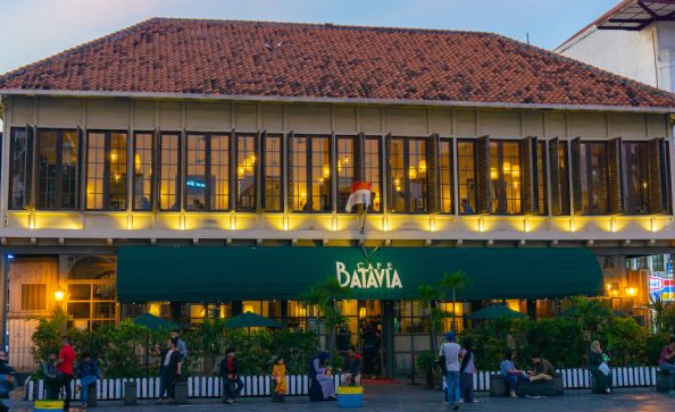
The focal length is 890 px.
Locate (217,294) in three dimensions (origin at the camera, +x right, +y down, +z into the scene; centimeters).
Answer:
(-363, 268, 2681)

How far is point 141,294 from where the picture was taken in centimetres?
2636

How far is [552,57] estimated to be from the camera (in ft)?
113

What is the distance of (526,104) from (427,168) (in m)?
3.93

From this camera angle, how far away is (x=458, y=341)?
88.7ft

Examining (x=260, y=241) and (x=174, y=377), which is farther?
(x=260, y=241)

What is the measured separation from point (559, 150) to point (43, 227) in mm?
17355

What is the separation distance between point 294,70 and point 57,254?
9.90 meters

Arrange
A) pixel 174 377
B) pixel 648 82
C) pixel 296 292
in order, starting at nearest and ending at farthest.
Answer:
1. pixel 174 377
2. pixel 296 292
3. pixel 648 82

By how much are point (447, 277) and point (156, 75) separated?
1144 centimetres

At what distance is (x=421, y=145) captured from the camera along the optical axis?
98.9 feet

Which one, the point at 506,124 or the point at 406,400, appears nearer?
the point at 406,400

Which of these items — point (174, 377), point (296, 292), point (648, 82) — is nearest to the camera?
point (174, 377)

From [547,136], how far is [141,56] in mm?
14261

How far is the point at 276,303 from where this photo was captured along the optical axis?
96.3 ft

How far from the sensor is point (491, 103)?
29558mm

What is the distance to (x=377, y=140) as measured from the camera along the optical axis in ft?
97.7

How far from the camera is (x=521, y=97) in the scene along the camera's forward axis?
99.6 feet

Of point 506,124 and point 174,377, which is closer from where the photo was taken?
point 174,377

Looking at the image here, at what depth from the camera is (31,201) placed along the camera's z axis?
1063 inches

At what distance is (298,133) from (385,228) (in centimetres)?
427

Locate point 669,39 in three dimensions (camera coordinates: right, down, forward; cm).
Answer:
(1549, -779, 4174)

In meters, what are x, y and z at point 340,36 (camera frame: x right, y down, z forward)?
(0.11, -6.51, 34.09)
